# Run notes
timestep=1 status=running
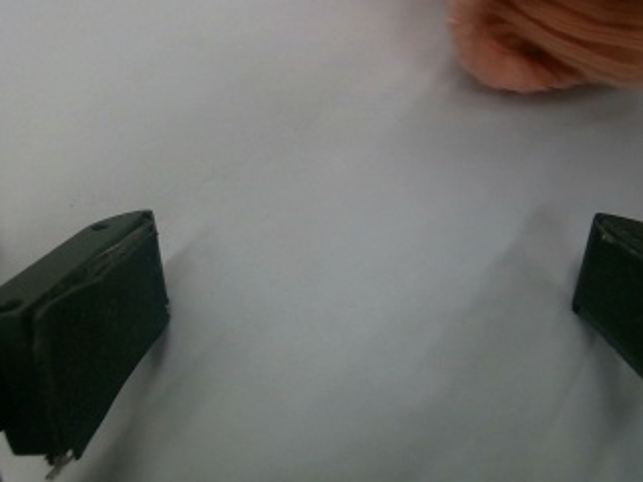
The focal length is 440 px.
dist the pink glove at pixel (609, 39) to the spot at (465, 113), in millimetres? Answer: about 36 mm
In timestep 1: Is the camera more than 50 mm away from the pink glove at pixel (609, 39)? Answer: yes
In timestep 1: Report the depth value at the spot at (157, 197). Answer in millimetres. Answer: about 108 mm
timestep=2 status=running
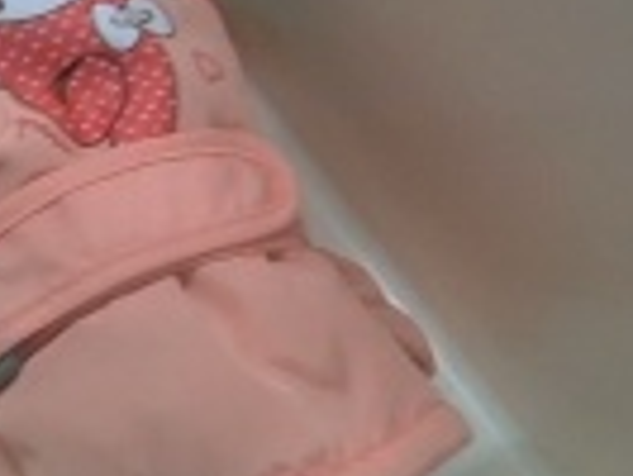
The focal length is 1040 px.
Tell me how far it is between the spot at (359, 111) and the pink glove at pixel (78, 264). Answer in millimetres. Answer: about 93 mm
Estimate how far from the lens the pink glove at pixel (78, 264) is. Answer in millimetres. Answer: about 157 mm
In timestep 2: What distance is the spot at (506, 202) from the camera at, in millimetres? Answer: about 200 mm
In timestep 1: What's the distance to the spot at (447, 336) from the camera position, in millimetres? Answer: about 94 mm
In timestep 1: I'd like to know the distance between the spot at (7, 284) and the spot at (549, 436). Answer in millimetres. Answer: about 100 mm
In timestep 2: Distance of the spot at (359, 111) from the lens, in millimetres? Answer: about 231 mm
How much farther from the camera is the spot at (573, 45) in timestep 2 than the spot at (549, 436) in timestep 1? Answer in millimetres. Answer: 76 mm
